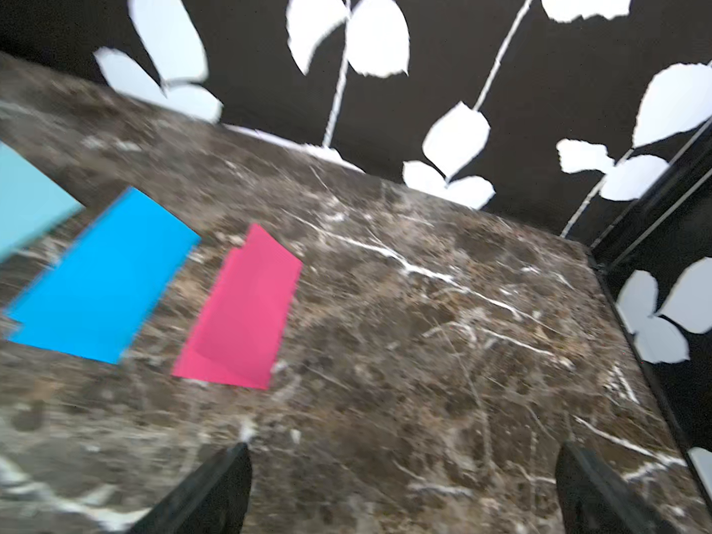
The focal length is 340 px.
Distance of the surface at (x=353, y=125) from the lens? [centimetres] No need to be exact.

Approximately 44 centimetres.

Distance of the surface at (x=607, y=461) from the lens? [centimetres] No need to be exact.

Approximately 27 centimetres.

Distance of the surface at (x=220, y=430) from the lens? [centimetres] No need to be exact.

Approximately 23 centimetres.

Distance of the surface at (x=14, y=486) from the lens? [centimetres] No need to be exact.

Approximately 20 centimetres.

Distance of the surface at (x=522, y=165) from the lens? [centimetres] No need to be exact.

Approximately 44 centimetres.

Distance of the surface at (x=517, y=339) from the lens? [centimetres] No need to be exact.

Approximately 33 centimetres.

